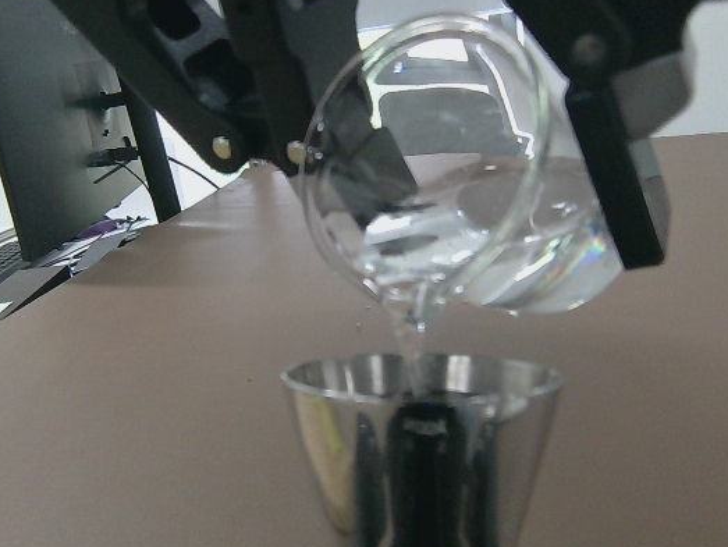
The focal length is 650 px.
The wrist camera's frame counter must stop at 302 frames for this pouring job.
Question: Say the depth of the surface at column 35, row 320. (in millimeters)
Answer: 692mm

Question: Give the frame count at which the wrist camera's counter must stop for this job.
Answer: The counter must stop at 302 frames.

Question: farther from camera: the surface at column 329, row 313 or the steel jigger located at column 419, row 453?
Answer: the surface at column 329, row 313

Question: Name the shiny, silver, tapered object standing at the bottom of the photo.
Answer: A metal cup or jigger

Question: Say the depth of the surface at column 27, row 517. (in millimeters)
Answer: 394mm

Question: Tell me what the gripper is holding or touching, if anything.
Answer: The gripper is holding a clear, round-mouthed container that is tipped to pour a clear liquid.

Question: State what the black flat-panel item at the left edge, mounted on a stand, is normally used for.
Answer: It is a monitor, normally used for displaying images and information from a computer.

